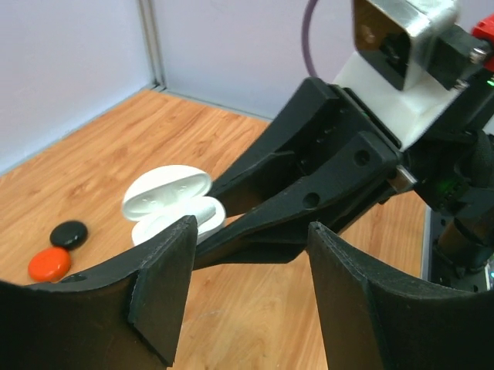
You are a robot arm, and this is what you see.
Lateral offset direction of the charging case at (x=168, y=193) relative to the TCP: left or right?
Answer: Easy: left.
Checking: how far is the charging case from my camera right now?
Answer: Roughly 151 millimetres from the viewpoint.
